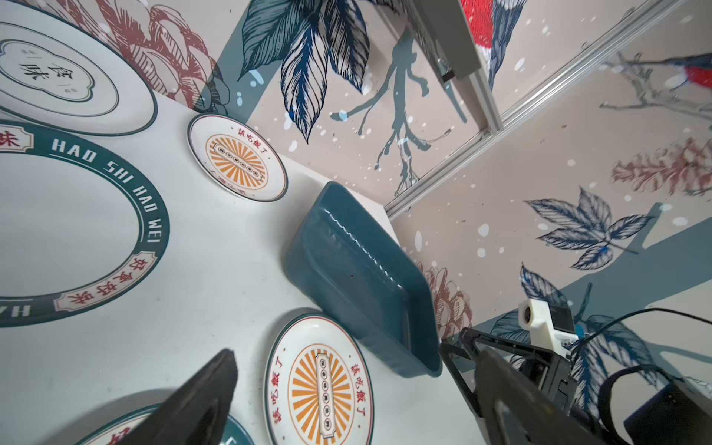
How far must you still advance to be level with the plastic bin near <358, 278>? (in centimeters) approximately 35.3 cm
The plastic bin near <358, 278>: left or right of the hand? right
